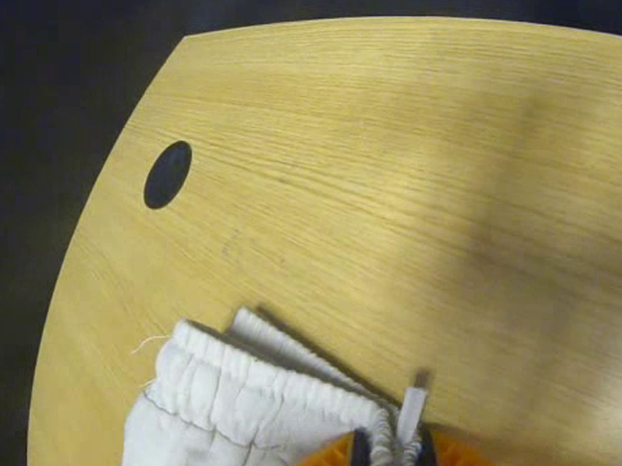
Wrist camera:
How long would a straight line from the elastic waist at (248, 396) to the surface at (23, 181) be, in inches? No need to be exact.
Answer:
My estimate is 13 inches.
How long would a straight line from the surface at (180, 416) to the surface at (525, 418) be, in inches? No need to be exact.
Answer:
My estimate is 5 inches.
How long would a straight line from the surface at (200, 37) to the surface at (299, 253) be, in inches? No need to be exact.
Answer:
My estimate is 13 inches.
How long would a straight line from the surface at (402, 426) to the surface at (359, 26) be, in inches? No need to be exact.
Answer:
My estimate is 10 inches.
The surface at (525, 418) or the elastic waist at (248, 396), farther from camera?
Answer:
It's the elastic waist at (248, 396).
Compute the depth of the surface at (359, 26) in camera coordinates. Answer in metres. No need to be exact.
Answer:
It's roughly 0.25 metres from the lens.
